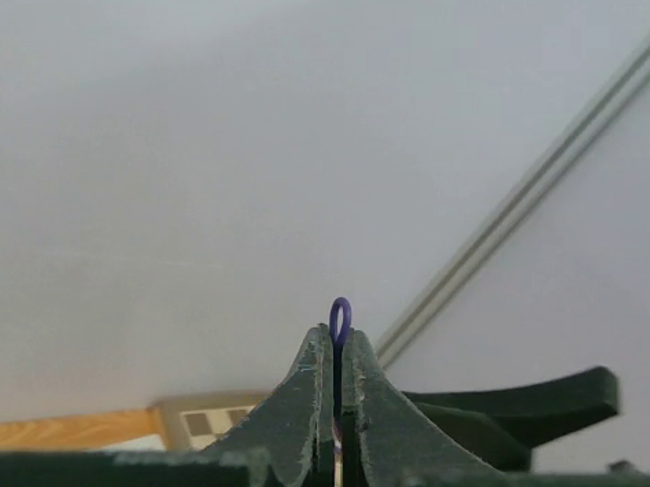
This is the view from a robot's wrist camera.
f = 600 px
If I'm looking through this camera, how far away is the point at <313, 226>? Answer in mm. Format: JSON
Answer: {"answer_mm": 613}
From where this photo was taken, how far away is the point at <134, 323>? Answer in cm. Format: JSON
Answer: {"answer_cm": 59.2}
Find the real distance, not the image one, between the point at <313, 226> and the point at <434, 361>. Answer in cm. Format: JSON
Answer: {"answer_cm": 32.9}
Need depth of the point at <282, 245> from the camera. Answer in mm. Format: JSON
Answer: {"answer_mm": 612}
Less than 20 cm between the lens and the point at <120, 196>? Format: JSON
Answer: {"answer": false}
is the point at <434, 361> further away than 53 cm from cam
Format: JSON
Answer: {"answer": true}
